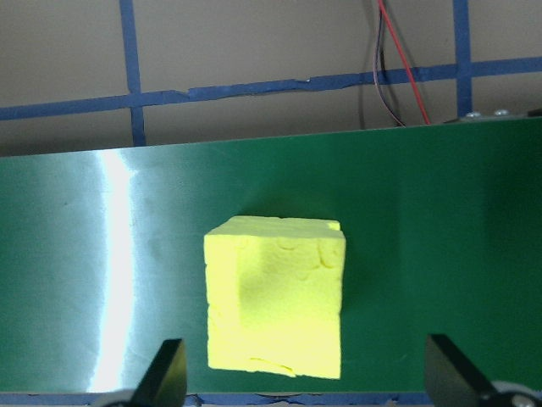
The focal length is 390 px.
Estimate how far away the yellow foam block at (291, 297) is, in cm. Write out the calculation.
Real size ≈ 6.3 cm
Endpoints: (206, 294), (341, 299)
Size in pixels = sqrt((341 - 206)^2 + (299 - 294)^2) = 135 px
Depth = focal length * real size / size in pixels = 390 * 6.3 / 135 = 18.2 cm
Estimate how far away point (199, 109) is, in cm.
29.2
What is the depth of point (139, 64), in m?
0.293
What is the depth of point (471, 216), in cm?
21.3
